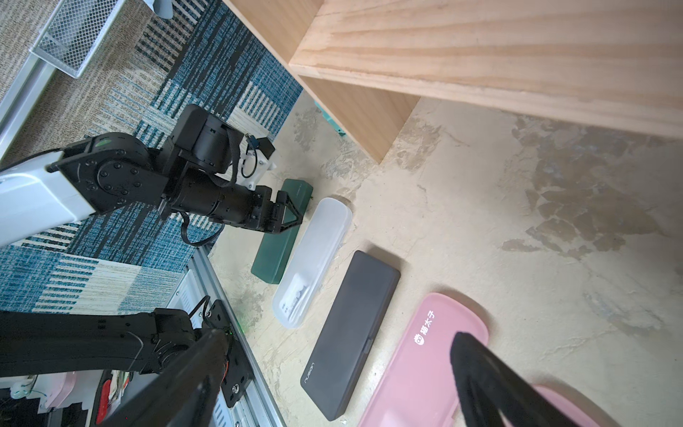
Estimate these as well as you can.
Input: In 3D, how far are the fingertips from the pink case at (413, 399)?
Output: 23.3 centimetres
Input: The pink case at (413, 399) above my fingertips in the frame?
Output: no
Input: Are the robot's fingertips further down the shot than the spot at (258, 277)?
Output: yes
